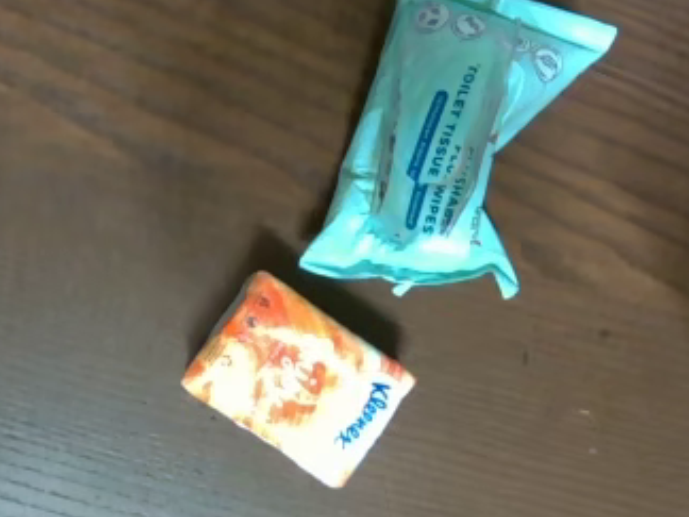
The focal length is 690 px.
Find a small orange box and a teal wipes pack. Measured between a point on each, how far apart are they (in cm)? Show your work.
Small orange box: at (288, 373), depth ≈ 25.6 cm
Teal wipes pack: at (488, 52), depth ≈ 24.3 cm
Offset across the image ≈ 13.3 cm
Depth offset = 25.6 - 24.3 = 1.3 cm
Distance = √(offset across the image² + depth offset²) = √(13.3² + 1.3²) = 13.4 cm
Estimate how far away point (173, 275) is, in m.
0.278
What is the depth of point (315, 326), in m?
0.256
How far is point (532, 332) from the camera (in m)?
0.298
